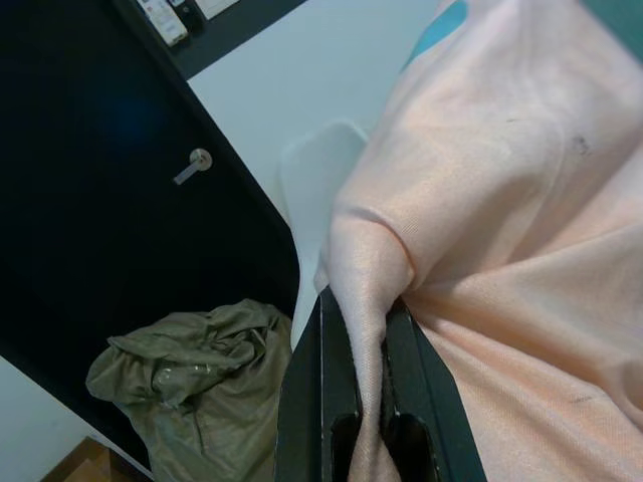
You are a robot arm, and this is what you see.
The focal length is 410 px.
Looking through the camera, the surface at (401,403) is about 0.070 m away.
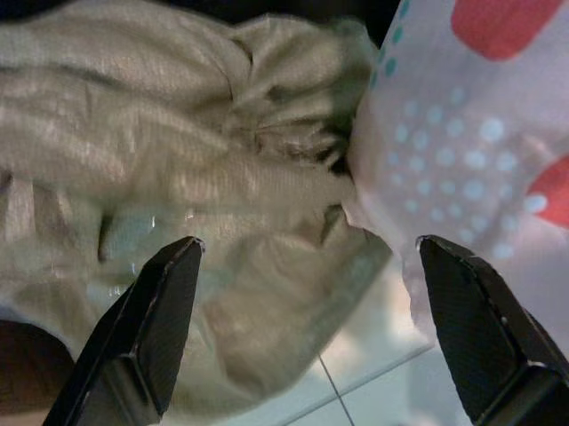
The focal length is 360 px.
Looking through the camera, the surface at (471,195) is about 0.235 m away.
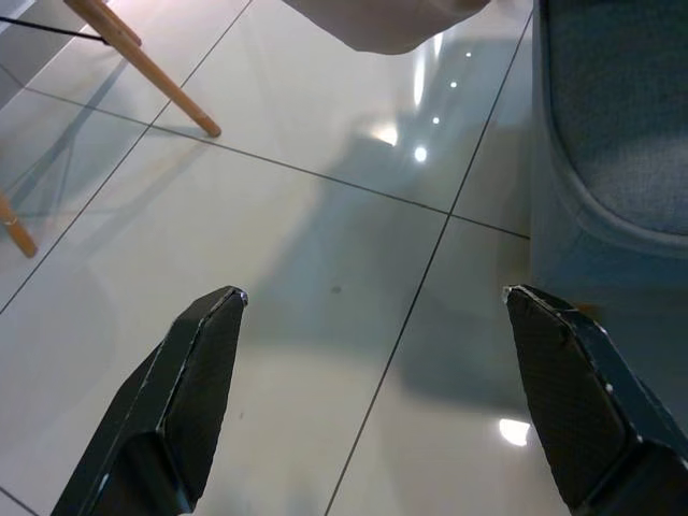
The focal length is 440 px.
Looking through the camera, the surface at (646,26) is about 0.272 m away.
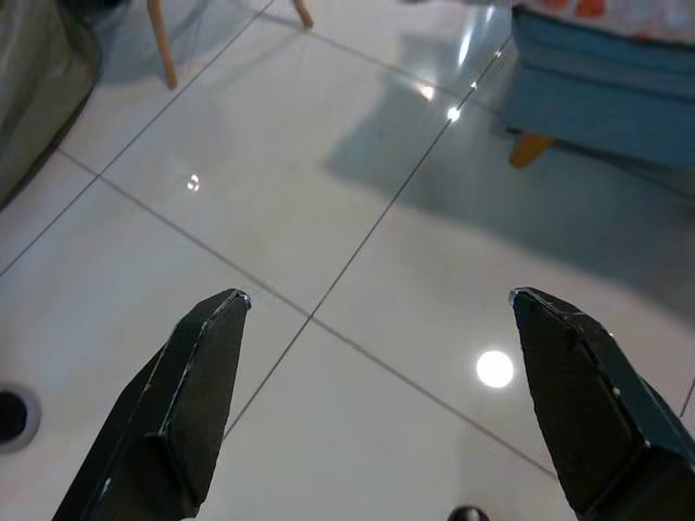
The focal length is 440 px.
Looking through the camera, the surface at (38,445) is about 0.838 m away.
